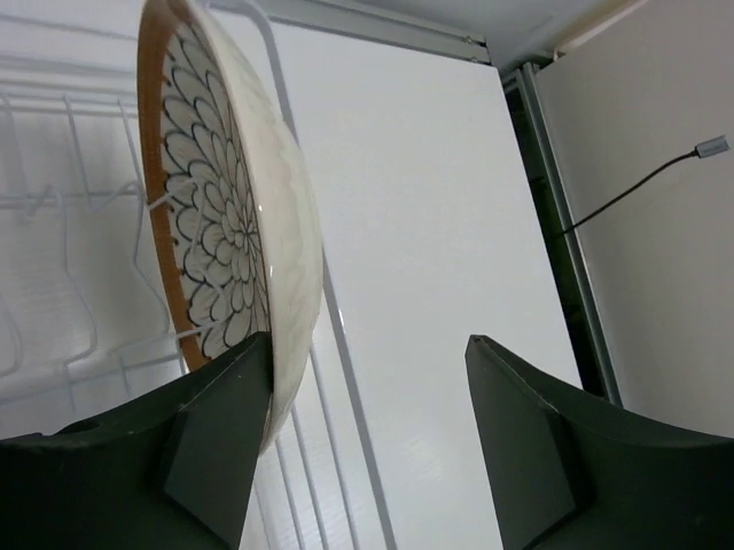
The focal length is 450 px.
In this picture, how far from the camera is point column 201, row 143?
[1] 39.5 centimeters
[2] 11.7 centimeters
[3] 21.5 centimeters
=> [3]
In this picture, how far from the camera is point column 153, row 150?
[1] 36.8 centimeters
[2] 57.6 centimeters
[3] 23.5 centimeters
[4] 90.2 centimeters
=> [3]
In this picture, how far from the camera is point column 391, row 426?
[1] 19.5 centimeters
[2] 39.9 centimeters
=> [2]
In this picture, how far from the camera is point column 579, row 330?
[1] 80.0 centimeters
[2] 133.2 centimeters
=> [1]
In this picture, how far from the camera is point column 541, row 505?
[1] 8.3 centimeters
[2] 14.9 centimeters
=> [1]
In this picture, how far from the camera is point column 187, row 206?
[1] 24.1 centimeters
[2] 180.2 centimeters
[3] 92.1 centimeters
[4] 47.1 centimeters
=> [1]
